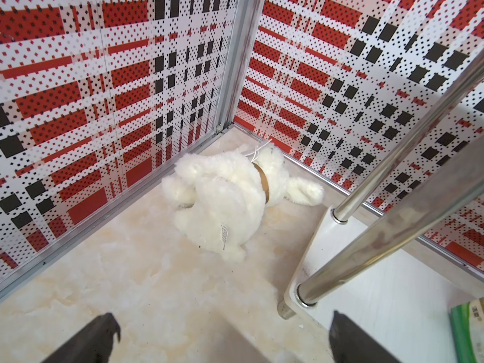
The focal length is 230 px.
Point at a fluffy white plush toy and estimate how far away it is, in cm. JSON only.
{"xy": [221, 190], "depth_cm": 29.6}
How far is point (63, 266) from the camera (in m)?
0.31
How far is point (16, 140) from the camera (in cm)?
24.9
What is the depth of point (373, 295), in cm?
30.7
